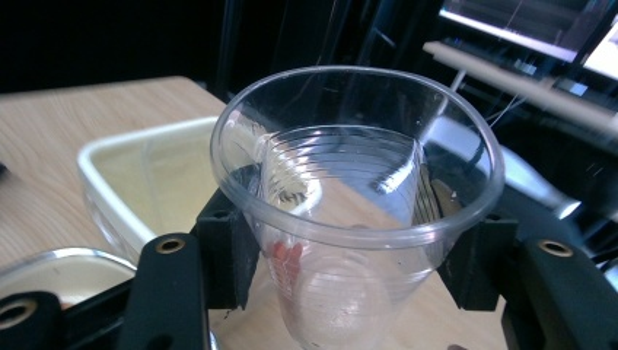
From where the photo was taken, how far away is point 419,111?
11.8 cm

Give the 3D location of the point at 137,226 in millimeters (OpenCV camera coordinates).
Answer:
(-108, 33, 199)

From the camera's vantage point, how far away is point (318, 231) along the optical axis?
6.1 centimetres

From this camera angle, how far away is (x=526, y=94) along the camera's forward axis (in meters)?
1.166

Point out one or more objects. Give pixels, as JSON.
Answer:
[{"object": "cup", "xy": [357, 203]}]

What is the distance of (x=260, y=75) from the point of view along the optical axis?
1.587 metres

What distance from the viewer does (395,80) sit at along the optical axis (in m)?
0.118

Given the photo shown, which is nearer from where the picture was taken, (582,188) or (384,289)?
(384,289)

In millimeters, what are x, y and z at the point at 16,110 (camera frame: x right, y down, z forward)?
(-447, -99, 483)

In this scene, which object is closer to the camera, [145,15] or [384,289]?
[384,289]

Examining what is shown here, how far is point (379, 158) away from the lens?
0.144 metres

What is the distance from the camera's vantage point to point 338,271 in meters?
0.072

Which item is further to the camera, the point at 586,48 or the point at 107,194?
the point at 586,48

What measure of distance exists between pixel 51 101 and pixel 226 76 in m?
1.163

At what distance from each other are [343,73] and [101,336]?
10.9 centimetres

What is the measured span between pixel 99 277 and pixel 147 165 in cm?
12.7

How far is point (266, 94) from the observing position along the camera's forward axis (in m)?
0.107

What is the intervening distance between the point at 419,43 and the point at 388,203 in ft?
6.391
